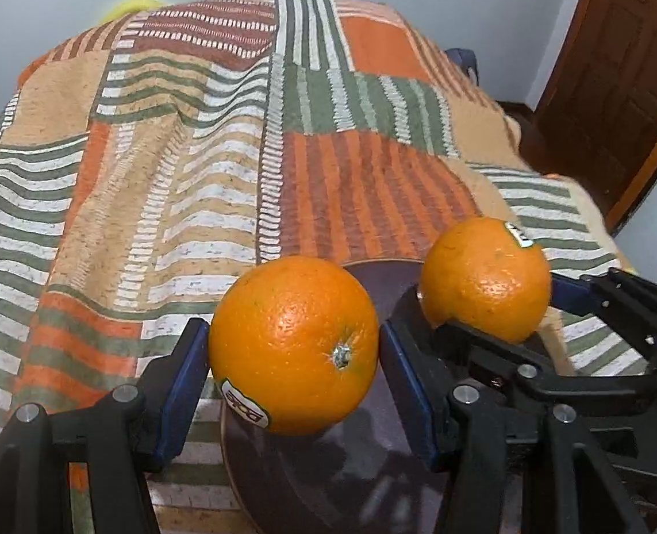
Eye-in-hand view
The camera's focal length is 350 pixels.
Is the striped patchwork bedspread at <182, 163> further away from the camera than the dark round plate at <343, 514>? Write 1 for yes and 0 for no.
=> 1
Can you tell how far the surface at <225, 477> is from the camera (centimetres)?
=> 14.6cm
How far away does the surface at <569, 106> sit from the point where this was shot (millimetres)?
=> 1508mm
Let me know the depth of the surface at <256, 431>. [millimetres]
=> 155mm
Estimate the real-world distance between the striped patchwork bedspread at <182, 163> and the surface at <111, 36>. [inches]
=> 8.5in
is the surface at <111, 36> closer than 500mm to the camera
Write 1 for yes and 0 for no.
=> 1
